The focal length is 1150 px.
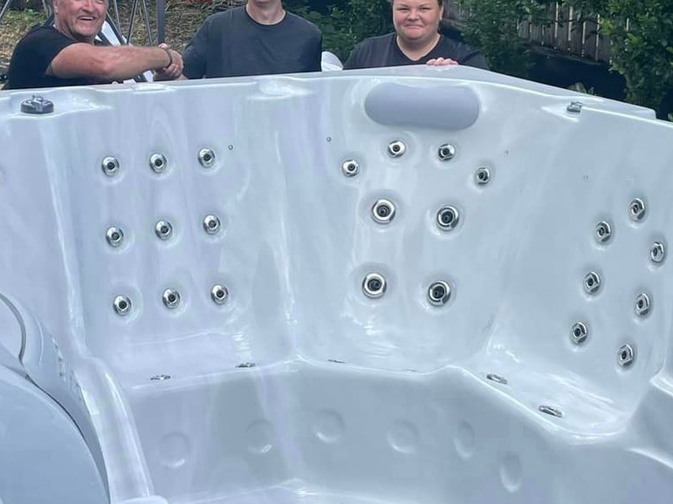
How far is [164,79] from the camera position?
3.55 metres

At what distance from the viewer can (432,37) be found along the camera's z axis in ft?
11.9

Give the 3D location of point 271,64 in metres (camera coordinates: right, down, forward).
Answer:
(-0.22, -0.63, 3.80)

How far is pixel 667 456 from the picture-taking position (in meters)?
2.13

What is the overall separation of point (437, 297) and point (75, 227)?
0.91 metres

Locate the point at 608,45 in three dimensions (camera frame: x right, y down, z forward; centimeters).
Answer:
(130, -99, 554)

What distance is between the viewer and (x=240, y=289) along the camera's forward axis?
2898 millimetres

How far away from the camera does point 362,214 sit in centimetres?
298

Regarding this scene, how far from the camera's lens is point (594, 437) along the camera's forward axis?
228 cm

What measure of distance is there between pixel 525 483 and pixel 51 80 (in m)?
1.92

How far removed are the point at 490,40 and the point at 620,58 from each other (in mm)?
1274

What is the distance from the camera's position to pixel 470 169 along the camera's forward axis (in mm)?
2878

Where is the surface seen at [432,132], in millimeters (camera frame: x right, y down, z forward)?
(243, -305, 2934)

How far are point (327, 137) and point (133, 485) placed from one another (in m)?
1.02

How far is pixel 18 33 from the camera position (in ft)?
25.1

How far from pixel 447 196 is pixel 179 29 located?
526 cm

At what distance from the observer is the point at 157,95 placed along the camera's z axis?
2.77 meters

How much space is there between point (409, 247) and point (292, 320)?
351 mm
